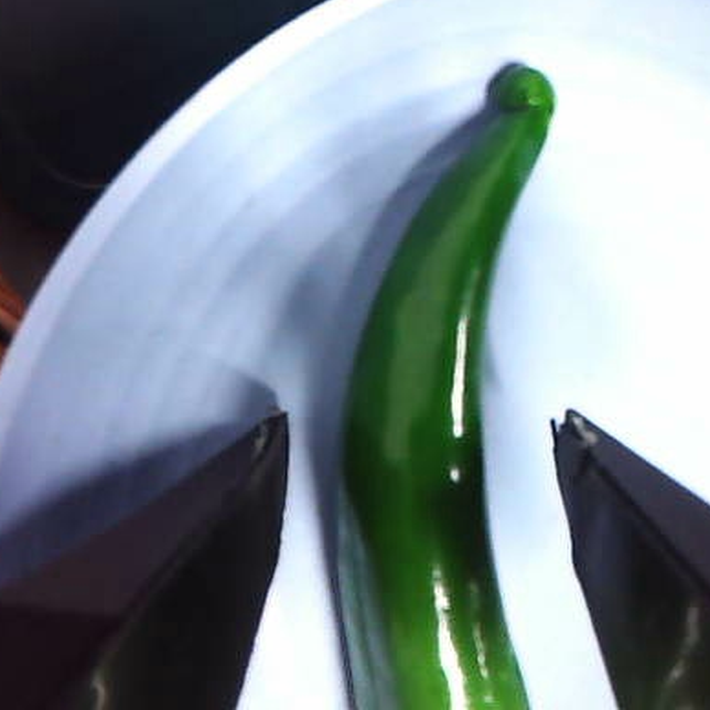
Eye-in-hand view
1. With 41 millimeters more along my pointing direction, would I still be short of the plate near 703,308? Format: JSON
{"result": true}
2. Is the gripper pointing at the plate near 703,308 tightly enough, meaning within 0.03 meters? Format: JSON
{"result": false}
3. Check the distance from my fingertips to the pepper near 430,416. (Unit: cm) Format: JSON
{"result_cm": 0.8}
